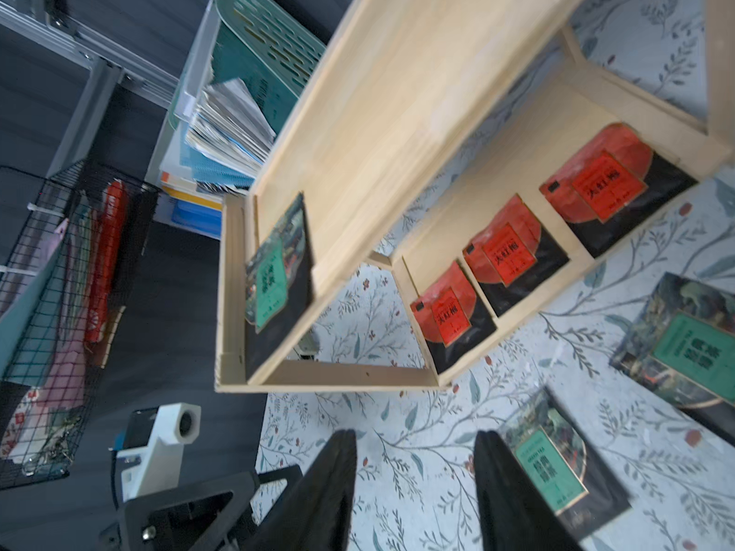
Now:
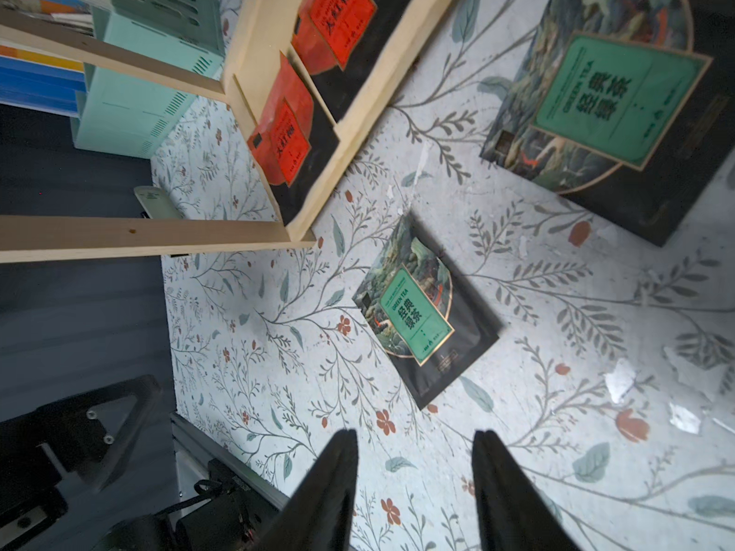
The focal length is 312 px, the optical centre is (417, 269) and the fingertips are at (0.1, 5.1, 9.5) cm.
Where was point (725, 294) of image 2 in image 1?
out of view
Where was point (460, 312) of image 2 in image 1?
[594, 477]
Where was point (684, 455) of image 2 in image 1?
out of view
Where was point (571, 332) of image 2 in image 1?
[693, 514]
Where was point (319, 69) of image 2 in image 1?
[486, 280]
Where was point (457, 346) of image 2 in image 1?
[590, 506]
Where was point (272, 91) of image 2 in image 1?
[439, 279]
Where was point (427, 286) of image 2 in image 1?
[563, 449]
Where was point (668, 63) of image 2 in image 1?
out of view
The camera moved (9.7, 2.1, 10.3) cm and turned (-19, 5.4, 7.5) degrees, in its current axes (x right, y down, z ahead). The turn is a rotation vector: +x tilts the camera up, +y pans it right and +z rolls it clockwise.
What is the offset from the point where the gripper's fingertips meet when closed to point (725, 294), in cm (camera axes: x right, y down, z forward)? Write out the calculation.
Same point in image 1: out of view, so can't triangulate
Depth ≈ 11.2 cm
Right of the camera = (x − centre x) × depth ÷ focal length = (725 − 417) × 11.2 ÷ 312 = 11.1 cm
Down from the camera = (y − centre y) × depth ÷ focal length = (294 − 269) × 11.2 ÷ 312 = 0.9 cm
From the fingertips = (right, down, depth) − fingertips = (11.1, 0.9, 11.2) − (0.1, 5.1, 9.5) = (11.0, -4.2, 1.7) cm
Between the fingers? no
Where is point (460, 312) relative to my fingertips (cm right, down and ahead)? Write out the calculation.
Same point in image 1: (594, 477)
Lens distortion: small
Without the rotation = (594, 477) rotated by (19, -5.4, -7.5) degrees = (552, 328)
Shift in x = 552 − 460 = 92 px
Pixels from centre = 552 − 417 = 135 px
Depth = (focal length × move right − pixels from centre × move ahead) ÷ shift = (312 × 9.7 − 135 × 10.3) ÷ 92 = (3026.4 − 1390.5) ÷ 92 = 1635.9 ÷ 92 = 17.8 cm
Right of the camera ≈ 2.5 cm
Down from the camera ≈ 2.3 cm
From the fingertips = (right, down, depth) − fingertips = (2.5, 2.3, 17.8) − (0.1, 5.1, 9.5) = (2.4, -2.8, 8.3) cm
Between the fingers? no
